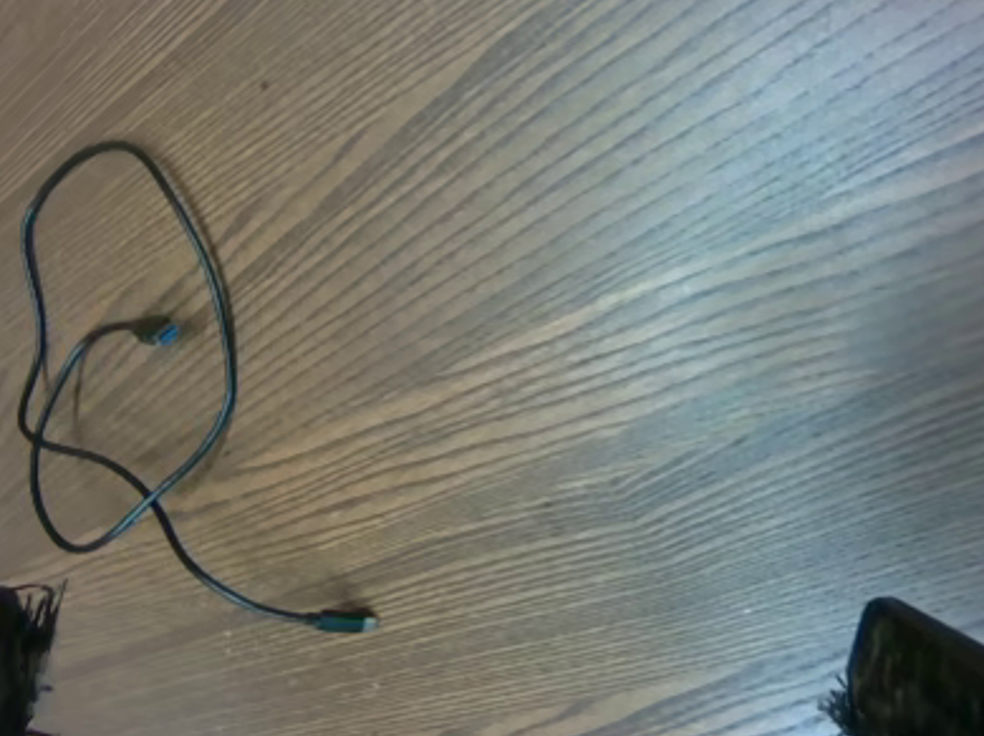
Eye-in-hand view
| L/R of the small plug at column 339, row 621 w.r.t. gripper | Left. |
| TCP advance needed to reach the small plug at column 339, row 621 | 254 millimetres. |
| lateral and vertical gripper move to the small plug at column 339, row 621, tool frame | Left: 63 millimetres, then down: 241 millimetres. |
